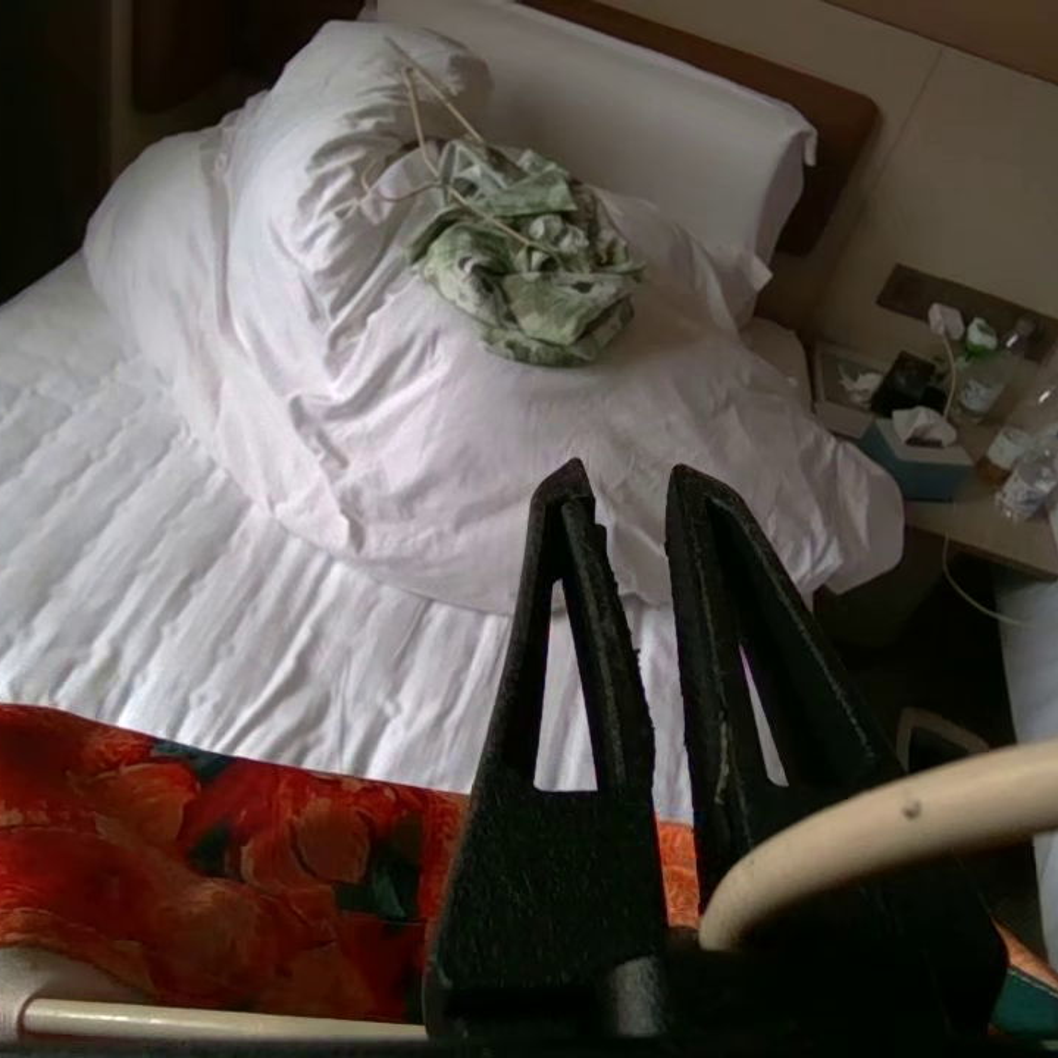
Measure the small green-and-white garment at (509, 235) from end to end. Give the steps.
Actual size ~ 28.2 cm
Edges: (441, 164), (611, 341)
Size in pixels = sqrt((611 - 441)**2 + (341 - 164)**2) = 245 px
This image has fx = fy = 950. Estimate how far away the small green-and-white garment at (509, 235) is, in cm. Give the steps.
Distance from the camera = focal length * actual size / size in pixels = 950 * 28.2 / 245 = 109.3 cm
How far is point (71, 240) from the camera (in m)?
2.13
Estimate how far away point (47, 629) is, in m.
0.96
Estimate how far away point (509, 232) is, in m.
1.05
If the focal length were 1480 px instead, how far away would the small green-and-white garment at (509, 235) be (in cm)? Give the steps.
Distance from the camera = focal length * actual size / size in pixels = 1480 * 28.2 / 245 = 170.4 cm
